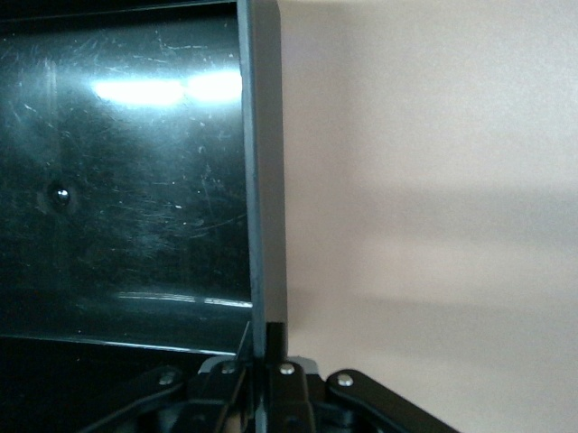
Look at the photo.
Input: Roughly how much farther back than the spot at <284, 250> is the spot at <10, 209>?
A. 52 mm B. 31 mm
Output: A
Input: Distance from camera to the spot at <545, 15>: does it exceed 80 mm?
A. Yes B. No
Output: A
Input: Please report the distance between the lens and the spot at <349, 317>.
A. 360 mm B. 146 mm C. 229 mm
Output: C
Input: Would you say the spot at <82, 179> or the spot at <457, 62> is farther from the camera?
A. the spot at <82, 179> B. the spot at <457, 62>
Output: A
